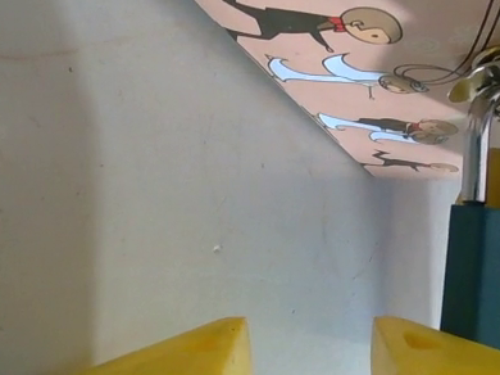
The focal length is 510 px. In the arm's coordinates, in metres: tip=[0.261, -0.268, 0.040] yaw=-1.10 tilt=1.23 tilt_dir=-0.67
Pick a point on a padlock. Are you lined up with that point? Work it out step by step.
Padlock: pixel (486, 276)
Spot straight below the gripper: (197, 323)
Offset right in the picture ≈ -0.003 m
Offset up in the picture ≈ 0.016 m
Picture right, in the arm's axes = (cos(yaw), sin(yaw)) = (cos(-1.10), sin(-1.10)) = (0.454, -0.891)
Picture up, in the arm's axes = (-sin(yaw), cos(yaw)) = (0.891, 0.454)
Move = offset right · picture right + offset up · picture up = -0.003 · (0.454, -0.891) + 0.016 · (0.891, 0.454) = (0.013, 0.010) m
Target = tip + move = (0.261, -0.268) + (0.013, 0.010) = (0.274, -0.258) m
Distance to move = √(0.013² + 0.010²) = 0.016 m
Lined up (within 0.02 m)? 0.016 < 0.02, so yes
